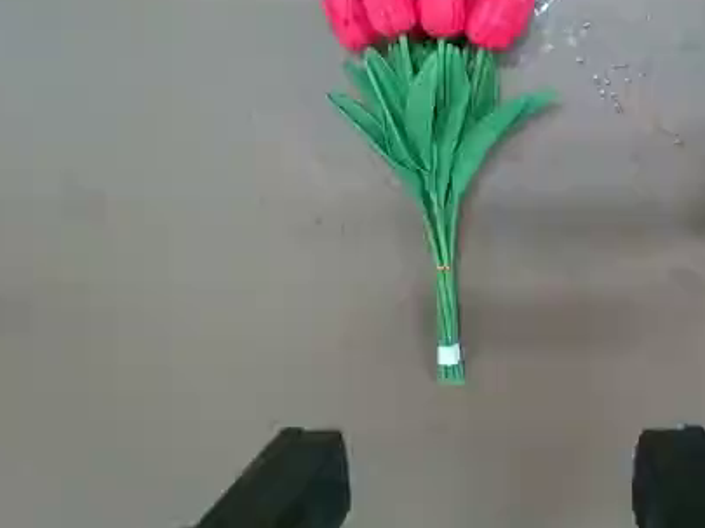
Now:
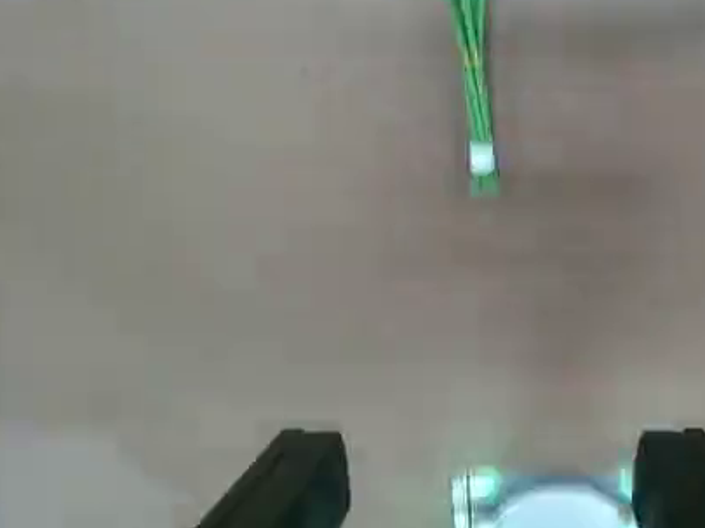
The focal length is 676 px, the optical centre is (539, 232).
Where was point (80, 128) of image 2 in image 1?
[80, 322]
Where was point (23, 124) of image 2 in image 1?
[26, 319]
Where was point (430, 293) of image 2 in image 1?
[397, 483]
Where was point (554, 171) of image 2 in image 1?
[516, 365]
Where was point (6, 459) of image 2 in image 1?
out of view
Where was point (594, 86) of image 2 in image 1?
[552, 290]
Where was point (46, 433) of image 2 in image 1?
out of view
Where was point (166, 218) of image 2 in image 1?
[146, 408]
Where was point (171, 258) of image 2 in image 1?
[145, 448]
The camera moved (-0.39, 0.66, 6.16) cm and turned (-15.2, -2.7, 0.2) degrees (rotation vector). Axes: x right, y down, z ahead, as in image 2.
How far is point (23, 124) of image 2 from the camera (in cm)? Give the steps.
Same point in image 1: (26, 319)
Lens distortion: too large to triangulate
Estimated depth ≈ 51.9 cm
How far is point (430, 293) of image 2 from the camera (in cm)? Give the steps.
Same point in image 1: (397, 483)
Lens distortion: small
With the camera's turn undone = (397, 483) rotated by (15.2, 2.7, -0.2) degrees = (438, 292)
Parallax in x = 438 − 430 = 8 px, too small to triangulate
Estimated depth ≈ 58.8 cm
